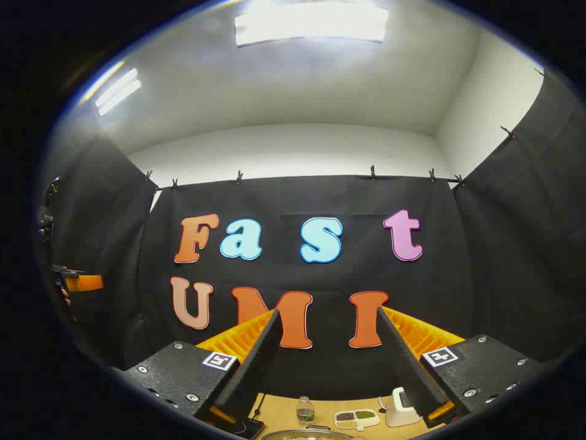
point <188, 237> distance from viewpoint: 933 millimetres
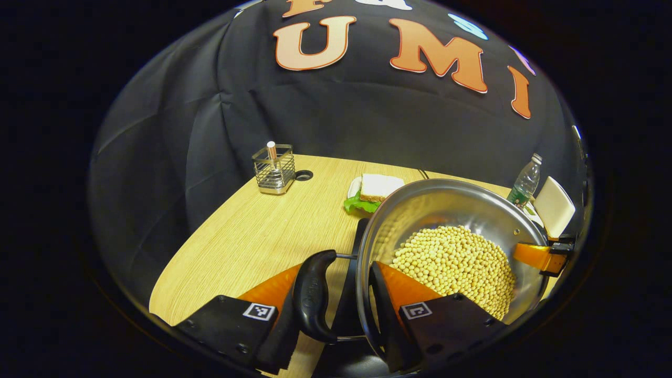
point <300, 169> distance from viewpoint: 496 millimetres
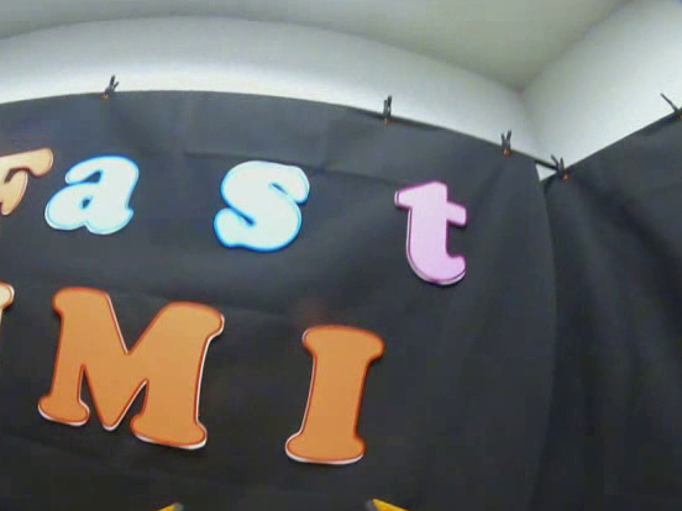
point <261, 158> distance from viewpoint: 849 millimetres
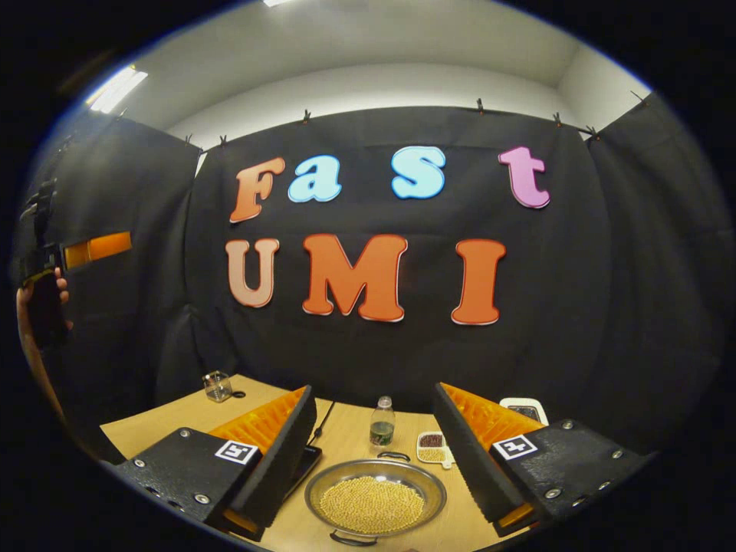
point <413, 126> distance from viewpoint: 731 millimetres
